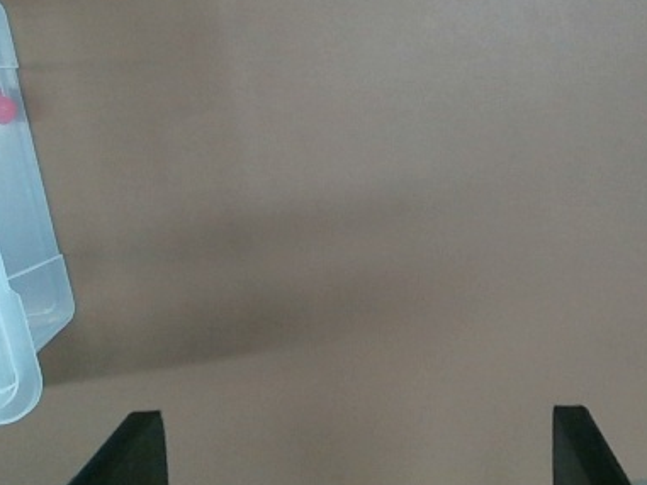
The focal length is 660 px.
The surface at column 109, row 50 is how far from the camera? 652 mm.
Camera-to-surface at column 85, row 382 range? 737 mm.
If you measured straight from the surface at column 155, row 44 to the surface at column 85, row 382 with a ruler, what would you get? 359 mm.
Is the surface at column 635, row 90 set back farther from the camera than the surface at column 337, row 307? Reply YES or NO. NO.
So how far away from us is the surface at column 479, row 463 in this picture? 694 mm.
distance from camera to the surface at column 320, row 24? 616 mm.
